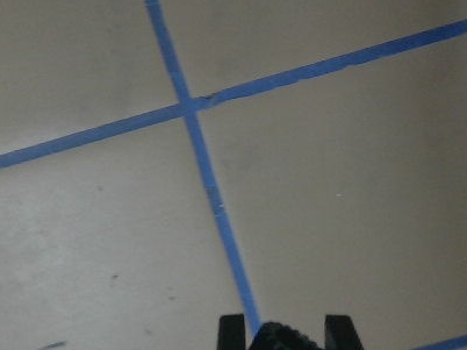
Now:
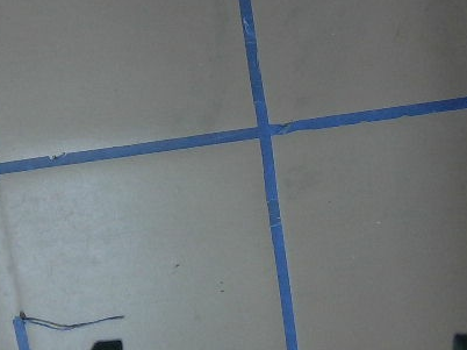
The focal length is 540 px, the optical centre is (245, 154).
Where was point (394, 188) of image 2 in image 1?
[350, 153]
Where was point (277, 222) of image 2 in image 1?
[220, 211]
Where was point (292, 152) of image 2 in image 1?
[224, 128]
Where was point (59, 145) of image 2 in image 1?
out of view
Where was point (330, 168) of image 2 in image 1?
[271, 139]
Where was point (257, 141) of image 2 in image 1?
[181, 120]
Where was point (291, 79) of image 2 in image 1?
[208, 42]
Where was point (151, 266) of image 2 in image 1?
[84, 282]
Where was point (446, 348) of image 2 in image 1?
[437, 326]
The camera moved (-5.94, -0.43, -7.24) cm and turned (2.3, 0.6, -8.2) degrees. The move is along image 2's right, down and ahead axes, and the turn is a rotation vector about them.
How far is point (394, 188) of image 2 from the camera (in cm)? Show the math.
Match in image 1: (350, 153)
Lens distortion: small
With the camera's turn undone = (350, 153) rotated by (-2.3, -0.6, 8.2) degrees = (342, 189)
Parallax in x = 342 - 394 = -52 px
Pixels from centre = 342 - 245 = 97 px
Depth = (focal length * move right - pixels from centre * move ahead) / parallax = (540 * (-5.94) - 97 * (-7.24)) / (-52) = (-3207.6 - (-702.28)) / (-52) = -2505.32 / (-52) = 48.2 cm
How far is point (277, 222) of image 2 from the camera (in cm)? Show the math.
Match in image 1: (220, 211)
Lens distortion: small
With the camera's turn undone = (220, 211) rotated by (-2.3, -0.6, 8.2) degrees = (205, 228)
Parallax in x = 205 - 277 = -72 px
Pixels from centre = 205 - 245 = -40 px
Depth = (focal length * move right - pixels from centre * move ahead) / parallax = (540 * (-5.94) - (-40) * (-7.24)) / (-72) = (-3207.6 - 289.6) / (-72) = -3497.2 / (-72) = 48.6 cm
